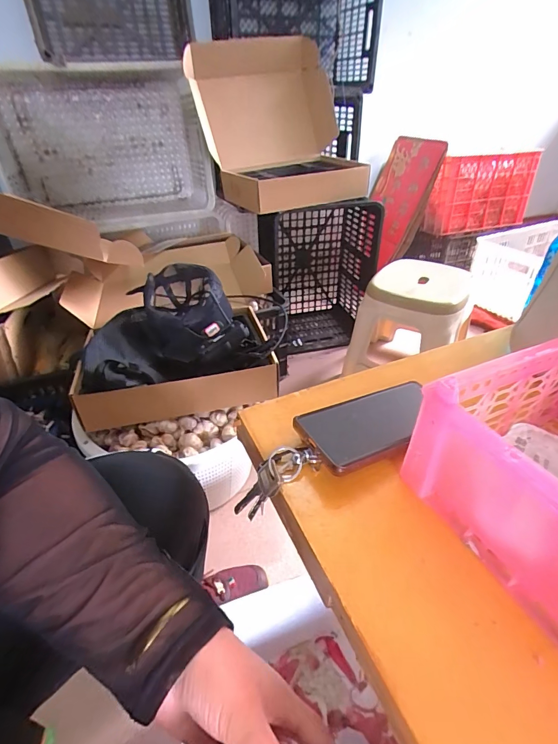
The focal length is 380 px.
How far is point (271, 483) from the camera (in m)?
0.328
